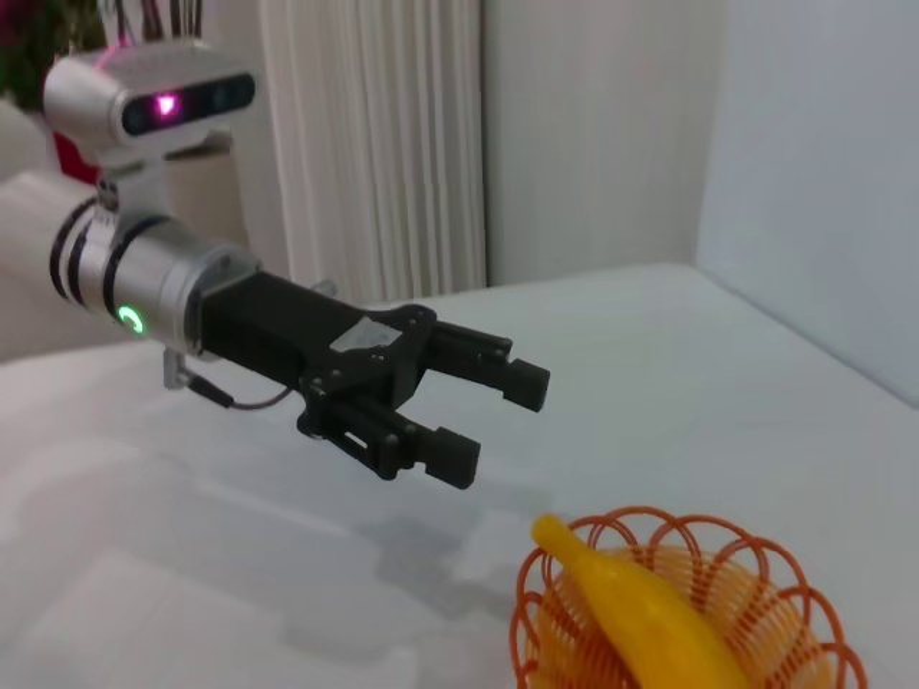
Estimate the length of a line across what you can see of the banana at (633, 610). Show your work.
Actual size ≈ 3.3 cm
Edge pixels: (605, 632), (669, 584)
Size in the image = √((669 − 605)² + (632 − 584)²) = 80 px
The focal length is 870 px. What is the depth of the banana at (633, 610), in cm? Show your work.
Depth = focal length × actual size ÷ size in the image = 870 × 3.3 ÷ 80 = 35.9 cm
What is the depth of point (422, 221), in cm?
154.4
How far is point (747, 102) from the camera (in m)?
0.690
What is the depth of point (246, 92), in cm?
42.3
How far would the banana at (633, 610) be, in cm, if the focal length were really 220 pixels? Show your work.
Depth = focal length × actual size ÷ size in the image = 220 × 3.3 ÷ 80 = 9.1 cm
